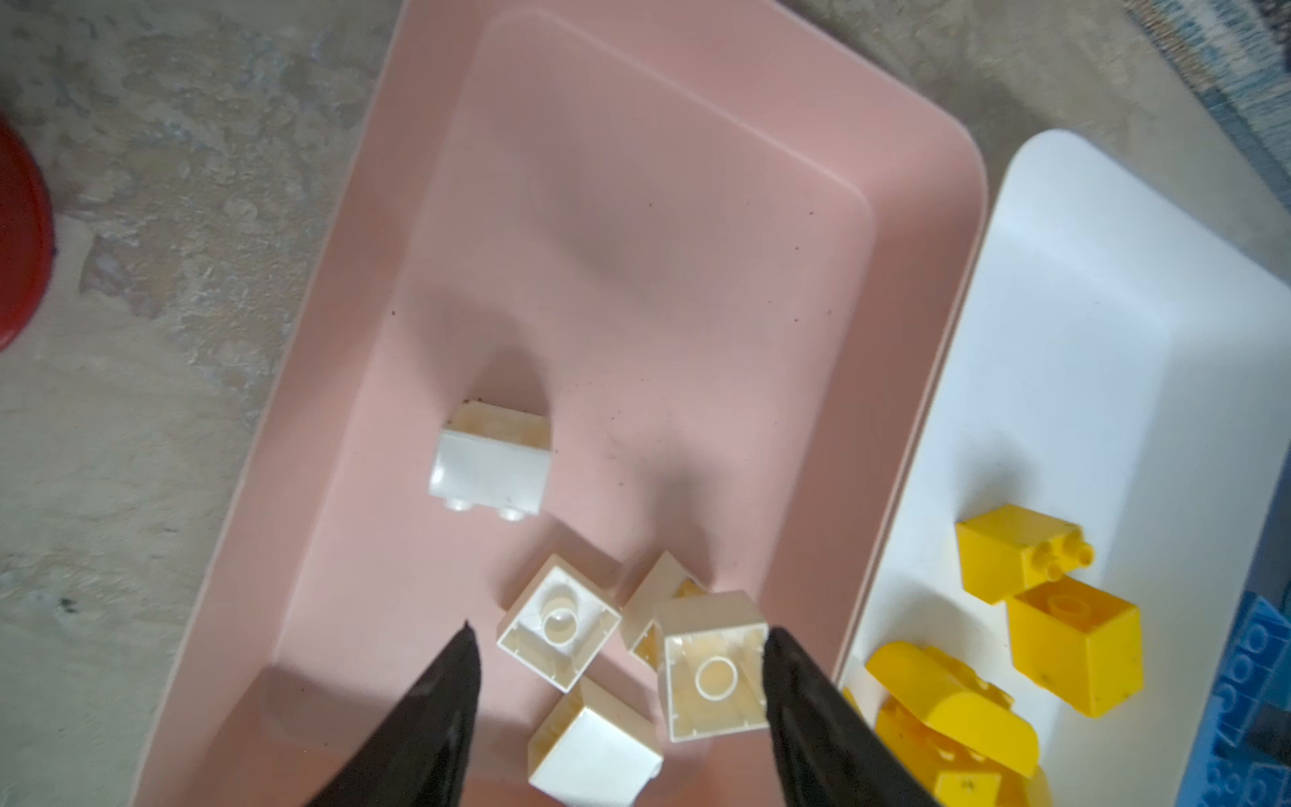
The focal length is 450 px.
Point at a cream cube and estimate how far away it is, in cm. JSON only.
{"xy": [491, 469], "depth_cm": 13.0}
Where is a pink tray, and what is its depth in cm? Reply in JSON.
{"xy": [656, 228], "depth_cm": 17.0}
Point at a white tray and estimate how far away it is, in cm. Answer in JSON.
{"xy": [1109, 413], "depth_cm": 22.5}
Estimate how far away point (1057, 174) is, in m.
0.174
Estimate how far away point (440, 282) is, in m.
0.155
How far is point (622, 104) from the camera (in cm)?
16.5
